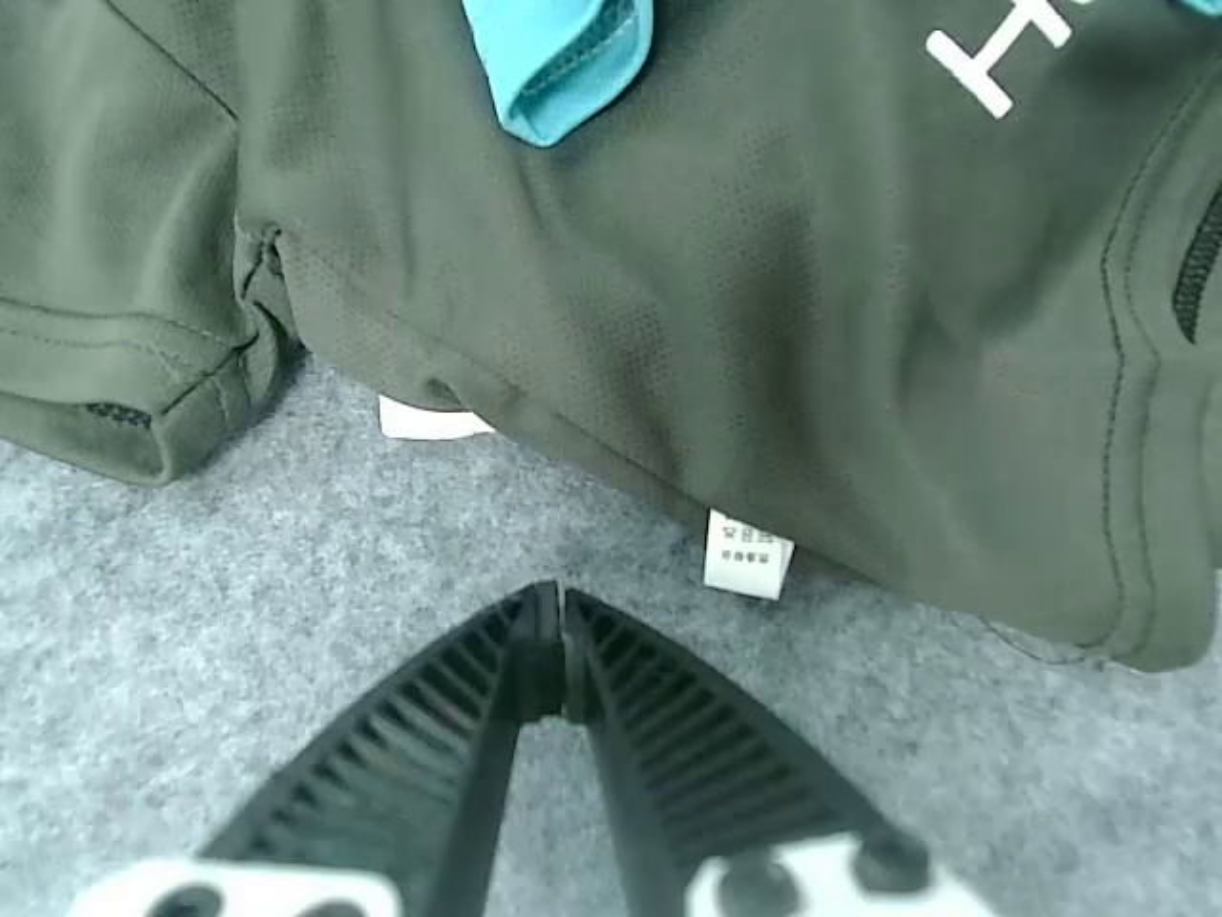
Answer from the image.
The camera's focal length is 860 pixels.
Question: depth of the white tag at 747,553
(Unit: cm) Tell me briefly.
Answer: The distance between the lens and the white tag at 747,553 is 15.6 cm.

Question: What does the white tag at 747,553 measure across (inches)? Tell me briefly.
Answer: The physical width of the white tag at 747,553 comes out to 0.6 in.

